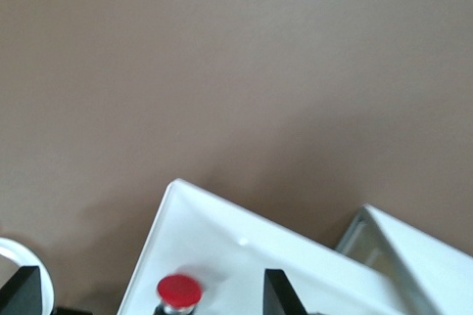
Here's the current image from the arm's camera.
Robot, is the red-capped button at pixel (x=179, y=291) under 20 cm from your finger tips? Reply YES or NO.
YES
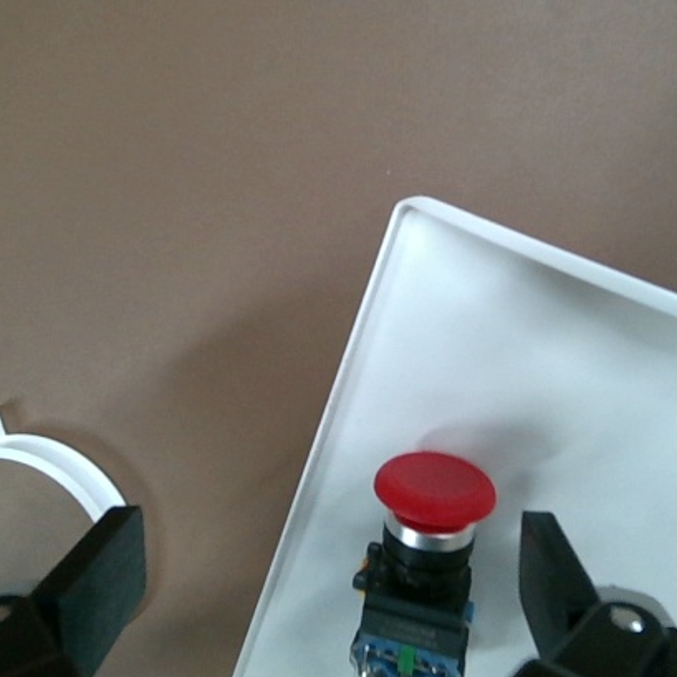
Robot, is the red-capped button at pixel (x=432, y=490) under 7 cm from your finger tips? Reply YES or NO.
YES
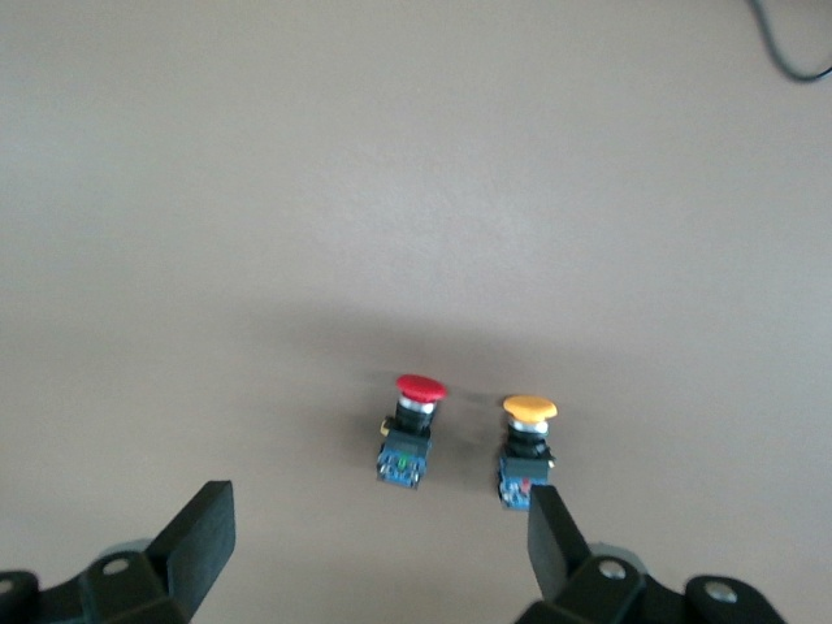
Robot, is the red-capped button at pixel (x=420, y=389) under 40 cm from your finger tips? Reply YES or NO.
YES
